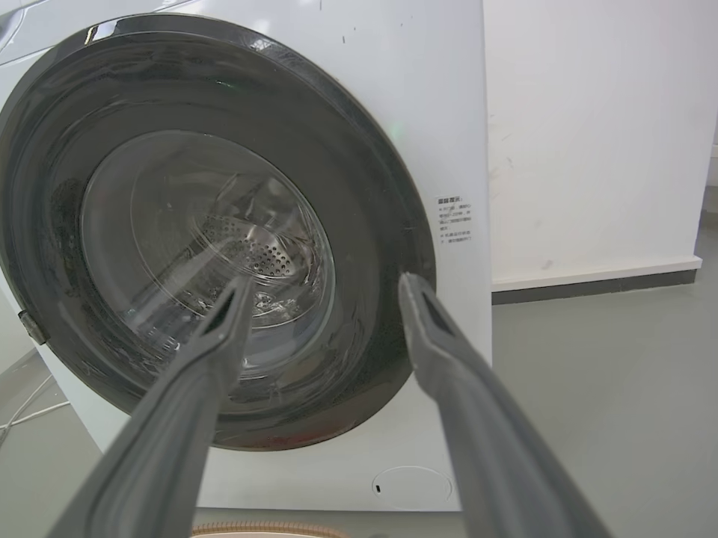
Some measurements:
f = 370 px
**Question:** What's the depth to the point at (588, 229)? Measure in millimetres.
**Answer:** ~958 millimetres.

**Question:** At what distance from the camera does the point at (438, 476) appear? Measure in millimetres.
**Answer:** ~543 millimetres.

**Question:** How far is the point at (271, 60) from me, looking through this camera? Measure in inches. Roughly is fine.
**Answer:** ~11 inches.

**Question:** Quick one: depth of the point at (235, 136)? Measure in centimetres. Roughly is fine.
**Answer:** ~32 centimetres.

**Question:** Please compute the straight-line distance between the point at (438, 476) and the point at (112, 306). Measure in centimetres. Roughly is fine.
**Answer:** ~51 centimetres.

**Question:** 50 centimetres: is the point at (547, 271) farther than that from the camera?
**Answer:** Yes.

